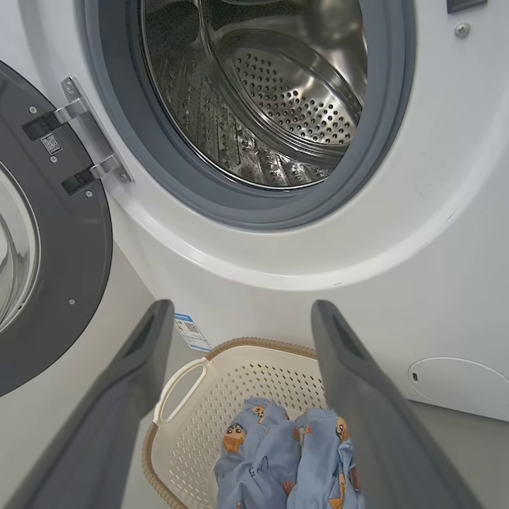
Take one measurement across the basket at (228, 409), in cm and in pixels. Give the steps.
Real size ~ 22.5 cm
Edge pixels: (149, 481), (300, 346)
Size in the image = sqrt((300 - 149)**2 + (481 - 346)**2) = 203 px
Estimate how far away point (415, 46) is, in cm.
21.1
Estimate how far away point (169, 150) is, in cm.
40.4
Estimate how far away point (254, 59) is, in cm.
54.4
